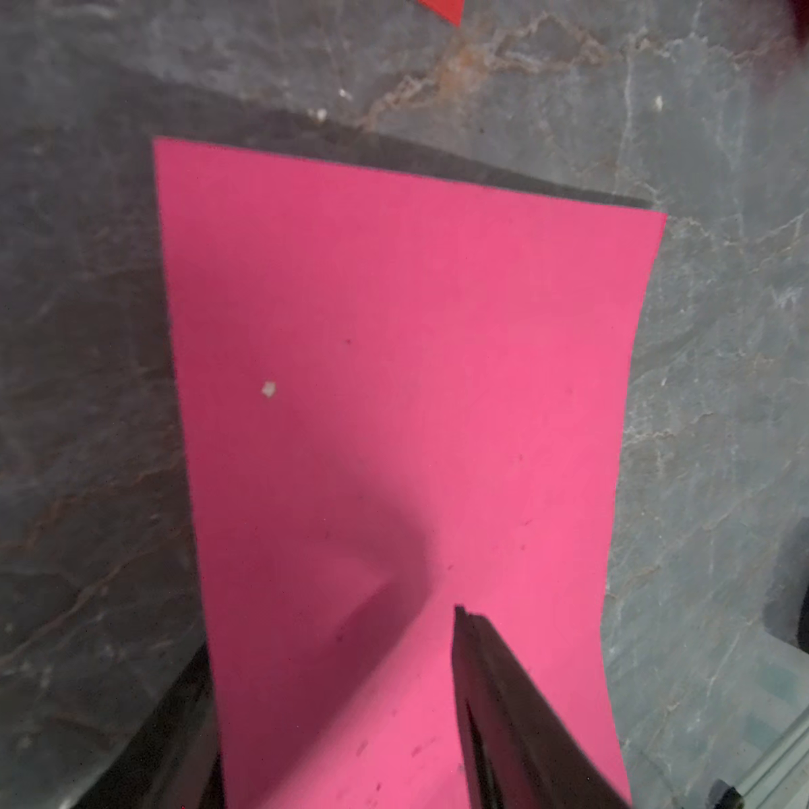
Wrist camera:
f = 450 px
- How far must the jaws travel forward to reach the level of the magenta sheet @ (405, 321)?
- Around 0.034 metres.
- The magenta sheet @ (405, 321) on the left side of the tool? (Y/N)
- N.
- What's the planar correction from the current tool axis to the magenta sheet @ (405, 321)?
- 0.014 metres to the right, 0.056 metres up.
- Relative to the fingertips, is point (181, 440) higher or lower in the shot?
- Higher.
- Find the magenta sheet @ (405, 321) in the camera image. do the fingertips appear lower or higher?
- Lower.
